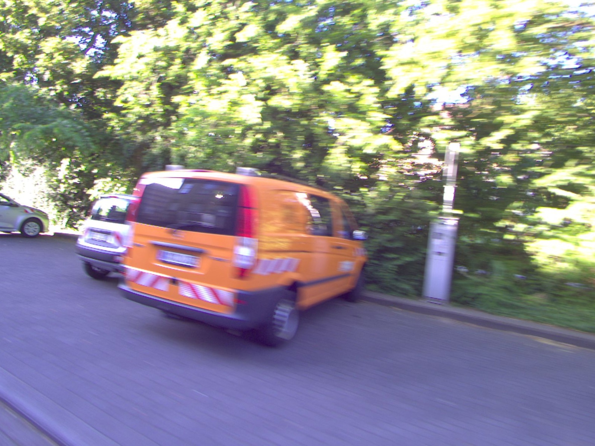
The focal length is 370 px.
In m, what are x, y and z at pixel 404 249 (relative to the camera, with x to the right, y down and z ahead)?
(2.41, 0.59, 8.46)

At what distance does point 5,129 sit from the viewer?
8.84m

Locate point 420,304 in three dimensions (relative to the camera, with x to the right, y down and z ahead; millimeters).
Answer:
(2369, 1525, 7231)

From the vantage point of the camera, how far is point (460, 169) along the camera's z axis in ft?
32.8

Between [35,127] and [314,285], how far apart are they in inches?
309

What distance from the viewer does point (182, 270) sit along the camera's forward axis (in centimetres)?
379

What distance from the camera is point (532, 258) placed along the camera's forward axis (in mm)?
9111

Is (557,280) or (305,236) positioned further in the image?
(557,280)

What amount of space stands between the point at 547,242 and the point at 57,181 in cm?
1577

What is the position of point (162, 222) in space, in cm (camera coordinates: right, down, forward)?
(-168, -1, 449)

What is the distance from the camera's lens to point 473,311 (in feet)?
23.5

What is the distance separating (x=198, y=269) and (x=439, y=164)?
8.85 metres

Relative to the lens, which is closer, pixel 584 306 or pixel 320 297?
pixel 320 297

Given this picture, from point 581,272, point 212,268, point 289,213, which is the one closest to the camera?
point 212,268

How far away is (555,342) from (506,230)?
354 cm

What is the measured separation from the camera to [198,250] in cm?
372

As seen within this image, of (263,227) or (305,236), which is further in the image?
(305,236)

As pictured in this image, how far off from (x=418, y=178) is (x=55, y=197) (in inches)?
537

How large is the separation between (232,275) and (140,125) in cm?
831

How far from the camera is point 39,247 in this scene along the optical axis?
977cm

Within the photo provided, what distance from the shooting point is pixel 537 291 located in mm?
7830

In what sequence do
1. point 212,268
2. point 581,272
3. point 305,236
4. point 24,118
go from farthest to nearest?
1. point 24,118
2. point 581,272
3. point 305,236
4. point 212,268

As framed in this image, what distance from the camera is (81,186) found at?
1386cm
